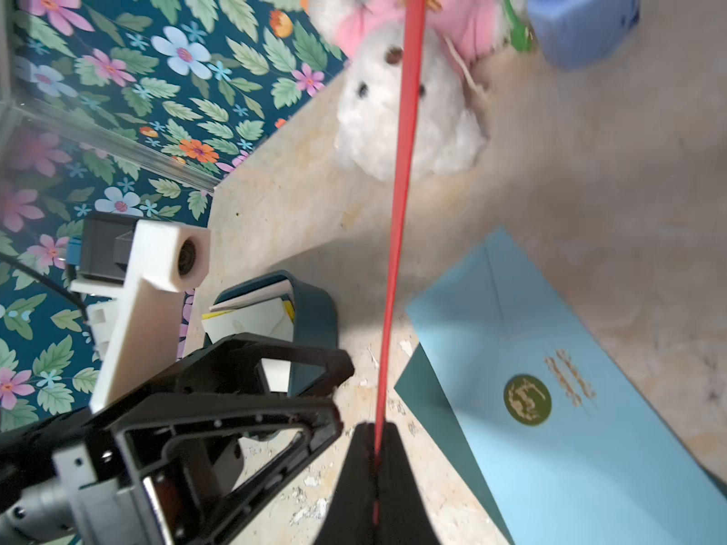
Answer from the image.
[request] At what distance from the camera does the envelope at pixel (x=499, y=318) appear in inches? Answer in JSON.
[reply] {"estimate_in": 9.0}
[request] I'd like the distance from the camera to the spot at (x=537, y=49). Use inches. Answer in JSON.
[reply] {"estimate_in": 9.9}
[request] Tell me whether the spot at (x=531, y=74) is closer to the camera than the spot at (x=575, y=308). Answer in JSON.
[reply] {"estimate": false}
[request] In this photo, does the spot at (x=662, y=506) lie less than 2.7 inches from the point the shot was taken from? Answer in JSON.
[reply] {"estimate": false}
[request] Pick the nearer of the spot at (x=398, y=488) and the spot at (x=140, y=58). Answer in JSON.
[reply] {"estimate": "spot at (x=398, y=488)"}
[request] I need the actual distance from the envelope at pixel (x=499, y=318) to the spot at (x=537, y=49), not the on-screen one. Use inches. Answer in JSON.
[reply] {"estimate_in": 8.4}
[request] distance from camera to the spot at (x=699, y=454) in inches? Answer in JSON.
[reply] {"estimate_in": 5.9}
